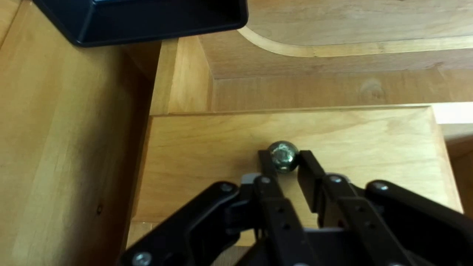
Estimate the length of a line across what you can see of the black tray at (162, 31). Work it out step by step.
Physical span ≈ 17.0 cm
Edge pixels: (52, 24), (246, 24)
Span in pixels = 246 − 52 = 194 px
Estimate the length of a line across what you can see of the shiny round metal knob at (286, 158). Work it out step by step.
Physical span ≈ 2.0 cm
Edge pixels: (280, 141), (291, 171)
Span in pixels = √((291 − 280)² + (171 − 141)²) = 32 px
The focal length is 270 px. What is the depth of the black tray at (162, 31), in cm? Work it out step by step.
Distance = focal length × physical span / span in pixels = 270 × 17.0 / 194 = 23.7 cm
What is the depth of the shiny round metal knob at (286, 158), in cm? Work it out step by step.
Distance = focal length × physical span / span in pixels = 270 × 2.0 / 32 = 16.9 cm
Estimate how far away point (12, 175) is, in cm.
20.4
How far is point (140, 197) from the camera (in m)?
0.188
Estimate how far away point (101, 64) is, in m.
0.301
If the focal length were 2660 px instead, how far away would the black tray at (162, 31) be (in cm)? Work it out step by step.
Distance = focal length × physical span / span in pixels = 2660 × 17.0 / 194 = 233.1 cm
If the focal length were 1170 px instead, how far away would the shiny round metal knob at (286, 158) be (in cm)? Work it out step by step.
Distance = focal length × physical span / span in pixels = 1170 × 2.0 / 32 = 73.1 cm
